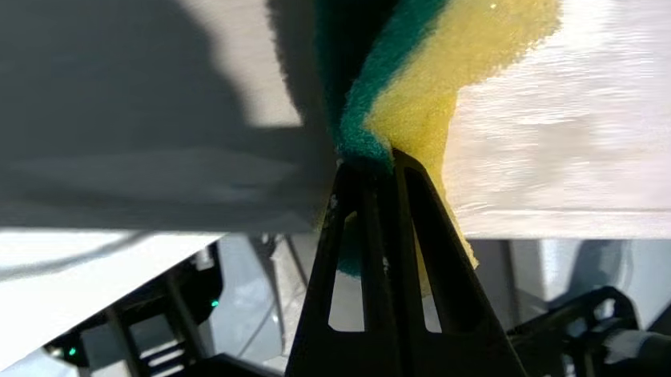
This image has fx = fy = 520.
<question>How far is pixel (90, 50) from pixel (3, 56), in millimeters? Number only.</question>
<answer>36</answer>
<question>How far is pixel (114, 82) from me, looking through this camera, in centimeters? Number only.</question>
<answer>25.1</answer>
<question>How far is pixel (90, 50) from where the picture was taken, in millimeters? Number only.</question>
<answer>243</answer>
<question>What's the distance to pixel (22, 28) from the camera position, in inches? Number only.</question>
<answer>9.1</answer>
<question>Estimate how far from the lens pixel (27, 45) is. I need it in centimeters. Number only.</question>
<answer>23.4</answer>
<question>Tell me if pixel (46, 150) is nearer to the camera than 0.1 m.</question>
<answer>No</answer>
